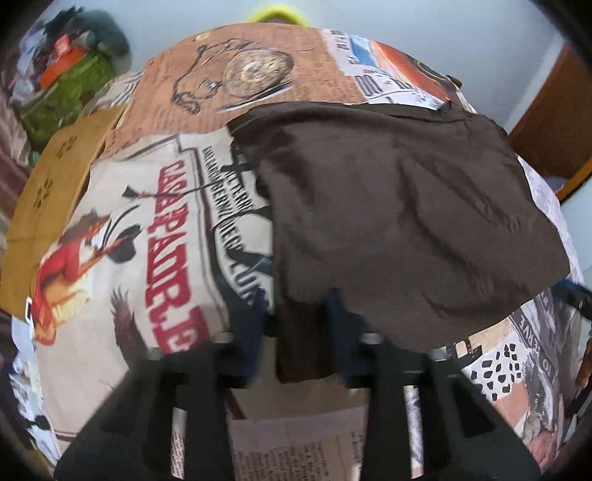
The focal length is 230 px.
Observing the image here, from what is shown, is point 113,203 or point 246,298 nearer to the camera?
point 246,298

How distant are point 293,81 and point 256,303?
0.35 m

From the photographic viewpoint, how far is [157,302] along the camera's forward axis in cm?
12.6

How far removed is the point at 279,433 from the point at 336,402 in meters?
0.04

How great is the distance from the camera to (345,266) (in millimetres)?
122

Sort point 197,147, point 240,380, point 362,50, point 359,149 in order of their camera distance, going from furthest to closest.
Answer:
point 362,50, point 197,147, point 359,149, point 240,380

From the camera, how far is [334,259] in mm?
125

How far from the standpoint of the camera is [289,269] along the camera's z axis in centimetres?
12.5

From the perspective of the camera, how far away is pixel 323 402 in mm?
104

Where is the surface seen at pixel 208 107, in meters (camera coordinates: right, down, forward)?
(-0.144, -0.213, 0.305)

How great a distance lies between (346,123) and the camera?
177 mm

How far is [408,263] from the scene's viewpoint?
12.2 centimetres

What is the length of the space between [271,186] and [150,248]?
109 millimetres

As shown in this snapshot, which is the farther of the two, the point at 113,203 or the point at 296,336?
the point at 113,203

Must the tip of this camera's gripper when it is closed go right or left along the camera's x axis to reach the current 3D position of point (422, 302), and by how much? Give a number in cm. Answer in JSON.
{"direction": "right", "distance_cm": 7.2}

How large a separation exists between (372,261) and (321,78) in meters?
0.33

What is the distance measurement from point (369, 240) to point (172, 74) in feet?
1.56

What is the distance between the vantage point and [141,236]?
16.2 cm

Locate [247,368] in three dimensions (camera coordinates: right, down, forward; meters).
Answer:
(-0.016, 0.044, 0.066)

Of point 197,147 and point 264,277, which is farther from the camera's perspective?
point 197,147

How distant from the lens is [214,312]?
0.12 metres

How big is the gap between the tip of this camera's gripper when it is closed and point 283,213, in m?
0.05

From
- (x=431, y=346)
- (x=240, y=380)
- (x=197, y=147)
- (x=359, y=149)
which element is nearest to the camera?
(x=240, y=380)

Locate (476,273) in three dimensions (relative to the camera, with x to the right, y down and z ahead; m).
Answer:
(0.119, 0.023, 0.114)

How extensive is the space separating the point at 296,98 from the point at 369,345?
32.8 centimetres

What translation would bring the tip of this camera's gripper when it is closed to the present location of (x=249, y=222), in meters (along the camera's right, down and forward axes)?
(-0.033, -0.046, 0.027)

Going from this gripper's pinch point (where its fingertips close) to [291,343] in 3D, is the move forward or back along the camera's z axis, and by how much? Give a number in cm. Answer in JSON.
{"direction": "back", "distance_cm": 2.0}
